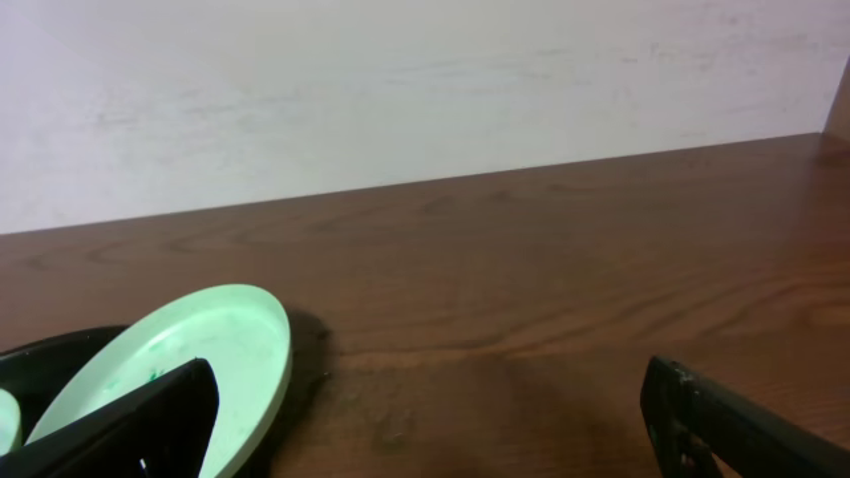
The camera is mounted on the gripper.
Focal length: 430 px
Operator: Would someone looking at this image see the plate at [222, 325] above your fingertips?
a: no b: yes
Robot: b
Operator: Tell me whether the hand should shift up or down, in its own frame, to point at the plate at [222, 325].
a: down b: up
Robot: a
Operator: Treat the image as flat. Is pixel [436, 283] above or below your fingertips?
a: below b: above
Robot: b
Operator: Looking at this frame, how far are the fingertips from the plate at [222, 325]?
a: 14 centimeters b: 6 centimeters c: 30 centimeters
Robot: c
